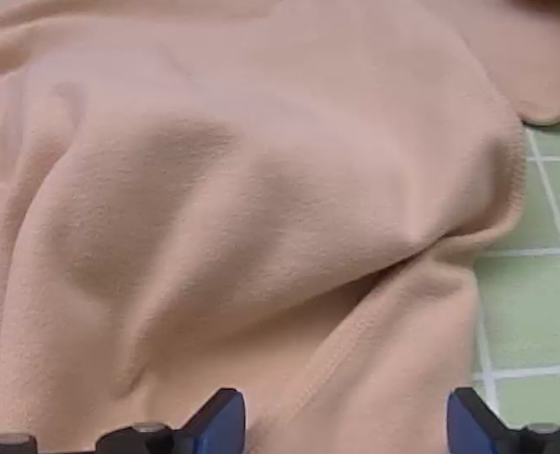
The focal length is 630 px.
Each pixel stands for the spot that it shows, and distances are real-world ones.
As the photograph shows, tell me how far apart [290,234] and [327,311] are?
0.025 metres

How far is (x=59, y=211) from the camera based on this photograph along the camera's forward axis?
6.80 inches

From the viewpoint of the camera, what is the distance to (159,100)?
0.591 ft

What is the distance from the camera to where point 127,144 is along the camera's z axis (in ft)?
0.573

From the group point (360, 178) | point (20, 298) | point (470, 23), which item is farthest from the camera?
point (470, 23)

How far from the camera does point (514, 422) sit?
17.4 centimetres

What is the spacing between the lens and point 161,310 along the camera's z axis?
0.164 metres

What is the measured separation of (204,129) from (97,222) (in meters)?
0.041

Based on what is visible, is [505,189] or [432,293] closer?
[432,293]

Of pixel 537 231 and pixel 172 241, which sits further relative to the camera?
pixel 537 231

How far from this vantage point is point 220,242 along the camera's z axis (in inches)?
6.75

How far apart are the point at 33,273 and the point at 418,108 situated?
0.141 meters

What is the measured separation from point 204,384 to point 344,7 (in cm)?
18.5

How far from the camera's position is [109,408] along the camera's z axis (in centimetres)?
16.0

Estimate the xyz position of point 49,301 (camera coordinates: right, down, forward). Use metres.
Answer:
(-0.062, 0.019, 0.160)

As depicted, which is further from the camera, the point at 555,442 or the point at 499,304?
the point at 499,304

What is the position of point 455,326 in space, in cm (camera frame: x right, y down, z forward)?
(4.9, 2.8, 17.1)

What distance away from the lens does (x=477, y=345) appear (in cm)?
19.2

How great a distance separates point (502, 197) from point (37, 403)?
15.9 cm

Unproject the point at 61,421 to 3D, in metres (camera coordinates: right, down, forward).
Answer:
(-0.059, 0.050, 0.153)

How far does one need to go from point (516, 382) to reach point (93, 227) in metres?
0.136

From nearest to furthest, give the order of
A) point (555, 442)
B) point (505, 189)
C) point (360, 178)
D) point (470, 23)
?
point (555, 442)
point (360, 178)
point (505, 189)
point (470, 23)

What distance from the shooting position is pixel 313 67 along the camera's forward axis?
0.850 ft
